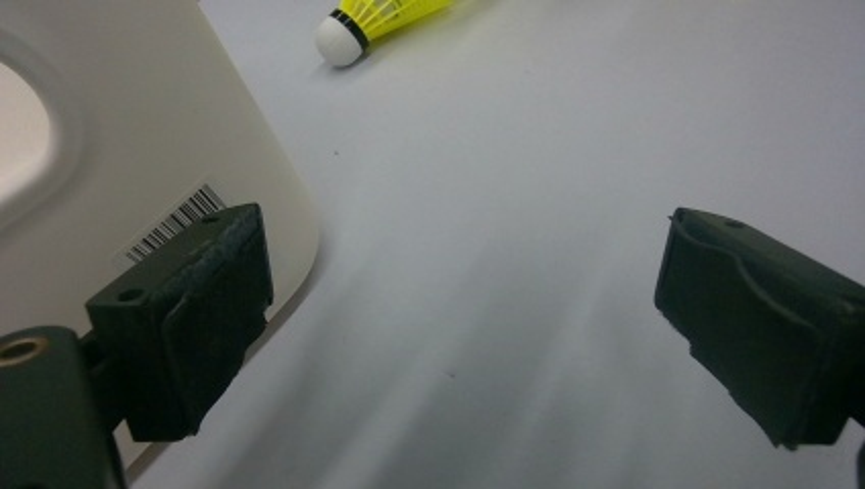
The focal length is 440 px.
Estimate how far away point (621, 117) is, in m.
0.18
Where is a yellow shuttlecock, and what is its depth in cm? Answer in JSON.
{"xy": [347, 43], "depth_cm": 24.8}
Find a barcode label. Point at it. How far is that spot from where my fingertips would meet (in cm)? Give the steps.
Where the fingertips would meet: at (472, 252), depth ≈ 11.2 cm
Barcode label: at (202, 204), depth ≈ 11.3 cm
Forward = object depth - fingertip depth = 11.3 - 11.2 = 0.1 cm
Right of the fingertips ≈ -6.9 cm
Down from the fingertips ≈ -1.2 cm
Straight-line distance = sqrt(forward^2 + right^2 + down^2) = sqrt(0.1^2 + (-6.9)^2 + (-1.2)^2) = 7.0 cm
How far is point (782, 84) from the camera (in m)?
0.17
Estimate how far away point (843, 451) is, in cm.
9.8
